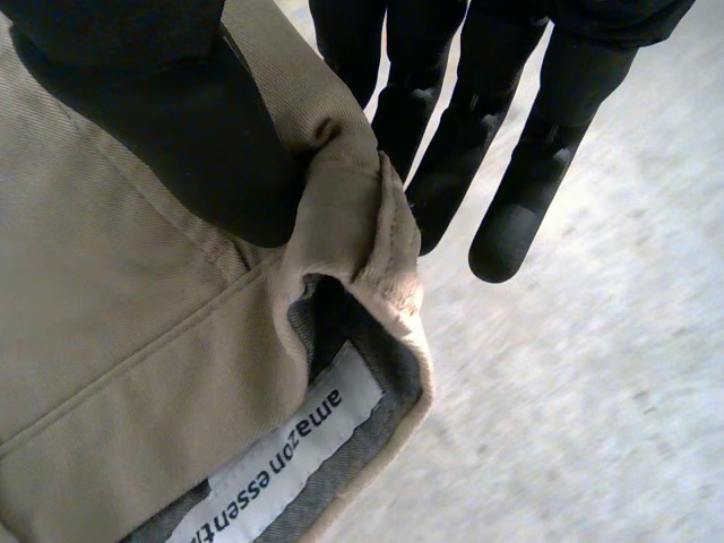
Which one is more distant from the lens: the spot at pixel [684, 82] or the spot at pixel [710, 401]?
Answer:
spot at pixel [684, 82]
Which is at a greater distance from the camera, the spot at pixel [481, 514] or the spot at pixel [658, 120]?
Answer:
spot at pixel [658, 120]
Find the distance between the spot at pixel [721, 255] and the camera. In mm, please.
Answer:
741
I want to know how far the spot at pixel [654, 370] is from the camera. In mm, please.
Answer:
688
Quick one: depth of the spot at pixel [528, 415], in mm?
Answer:
670
what's the real distance the spot at pixel [710, 401] to the spot at pixel [684, 82]
In mm, please.
Answer:
591
